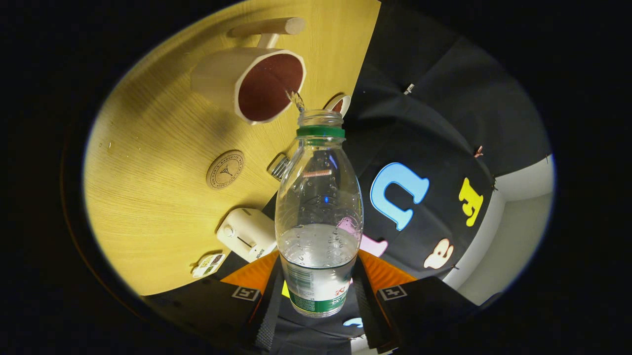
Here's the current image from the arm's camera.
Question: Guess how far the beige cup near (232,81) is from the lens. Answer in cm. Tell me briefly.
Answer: 6.9 cm from the camera.

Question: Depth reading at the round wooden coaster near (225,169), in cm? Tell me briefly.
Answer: Roughly 27.0 cm from the viewpoint.

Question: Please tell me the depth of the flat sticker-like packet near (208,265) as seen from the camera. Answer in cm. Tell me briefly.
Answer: Somewhere near 36.8 cm.

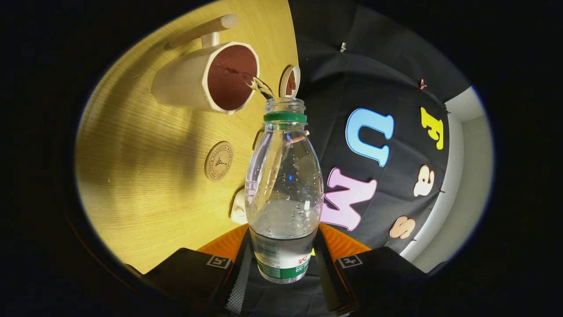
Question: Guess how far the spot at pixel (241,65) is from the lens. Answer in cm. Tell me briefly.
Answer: 10.4 cm from the camera.

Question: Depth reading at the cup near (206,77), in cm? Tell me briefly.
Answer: Roughly 6.4 cm from the viewpoint.

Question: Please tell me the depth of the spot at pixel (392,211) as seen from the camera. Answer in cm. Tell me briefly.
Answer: Somewhere near 67.4 cm.

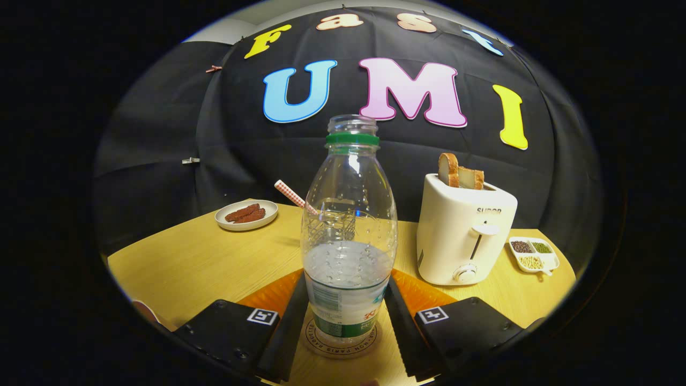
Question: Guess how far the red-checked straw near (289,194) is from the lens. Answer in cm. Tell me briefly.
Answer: 24.6 cm from the camera.

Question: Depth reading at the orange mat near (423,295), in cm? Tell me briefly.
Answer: Roughly 9.0 cm from the viewpoint.

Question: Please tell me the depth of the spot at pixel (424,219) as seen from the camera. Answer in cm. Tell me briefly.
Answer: Somewhere near 27.8 cm.

